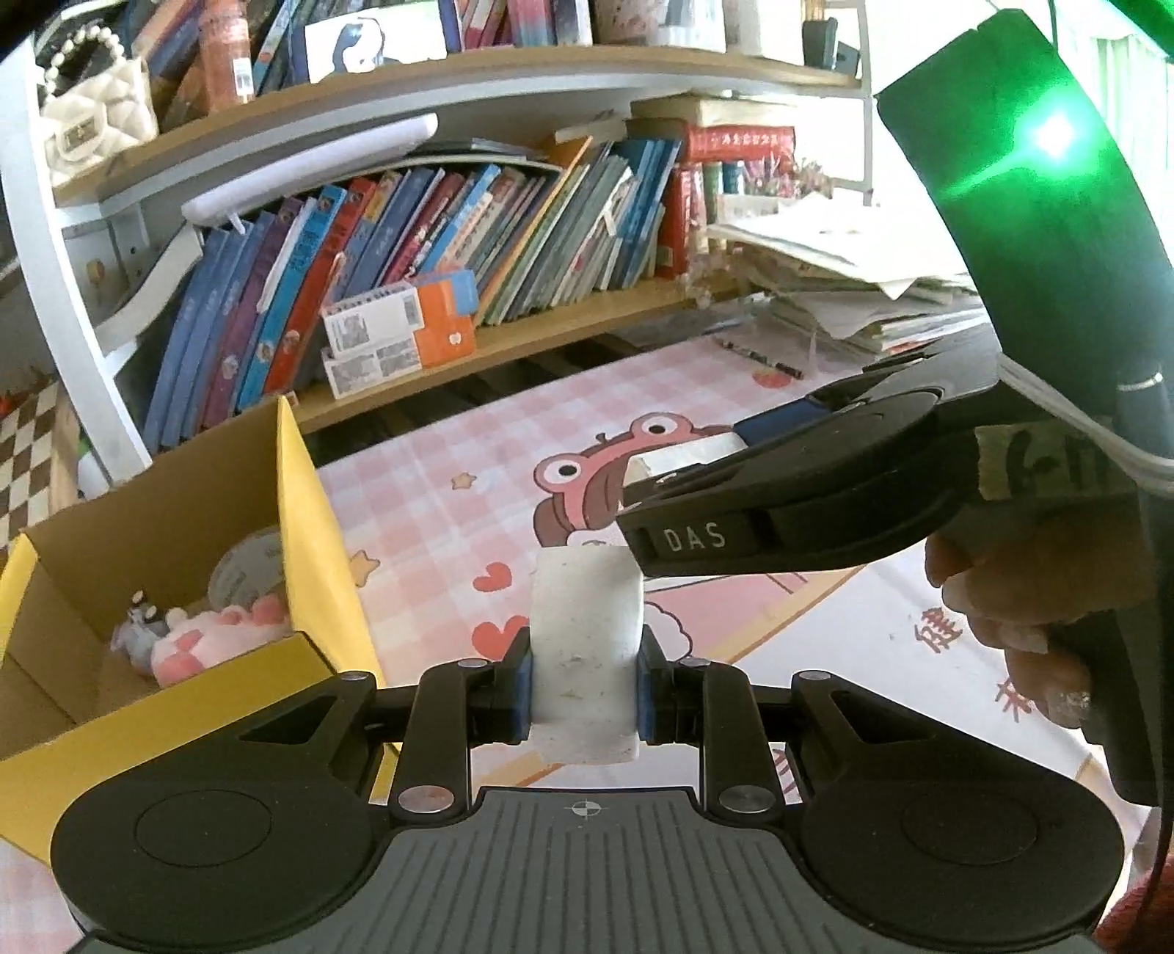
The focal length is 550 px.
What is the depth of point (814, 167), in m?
0.610
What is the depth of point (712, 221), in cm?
62.4
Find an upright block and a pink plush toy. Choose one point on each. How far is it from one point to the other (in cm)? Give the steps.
Upright block: pixel (585, 654), depth ≈ 11.9 cm
Pink plush toy: pixel (213, 643), depth ≈ 20.3 cm
Gap across the image ≈ 17.4 cm
Depth gap = 20.3 − 11.9 = 8.4 cm
Total distance = √(gap across the image² + depth gap²) = √(17.4² + 8.4²) = 19.3 cm
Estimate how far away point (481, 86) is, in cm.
43.4
